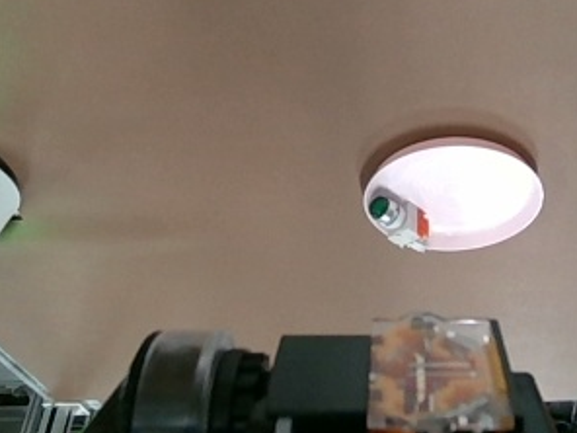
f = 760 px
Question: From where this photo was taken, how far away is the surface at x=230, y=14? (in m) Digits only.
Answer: 0.612

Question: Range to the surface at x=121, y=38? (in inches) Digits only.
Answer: 25.4

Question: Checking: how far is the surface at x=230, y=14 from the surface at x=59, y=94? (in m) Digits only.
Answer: 0.199

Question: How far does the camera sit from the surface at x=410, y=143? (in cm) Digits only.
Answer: 72.6

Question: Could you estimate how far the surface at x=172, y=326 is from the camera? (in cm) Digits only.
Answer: 110.5

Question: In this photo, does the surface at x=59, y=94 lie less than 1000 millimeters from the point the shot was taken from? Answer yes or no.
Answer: yes

